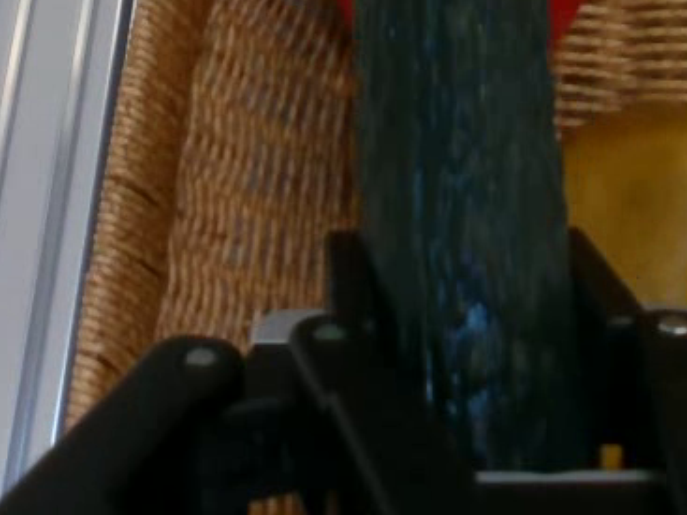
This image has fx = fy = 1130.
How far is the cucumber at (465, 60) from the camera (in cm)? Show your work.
True span: about 2.6 cm
Edges: (358, 67), (547, 55)
Span in pixels = sqrt((547 - 358)^2 + (67 - 55)^2) = 189 px
Distance from the camera = focal length * true span / span in pixels = 1130 * 2.6 / 189 = 15.5 cm
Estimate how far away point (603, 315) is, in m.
0.142
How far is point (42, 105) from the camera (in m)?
0.432
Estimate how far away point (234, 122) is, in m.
0.311
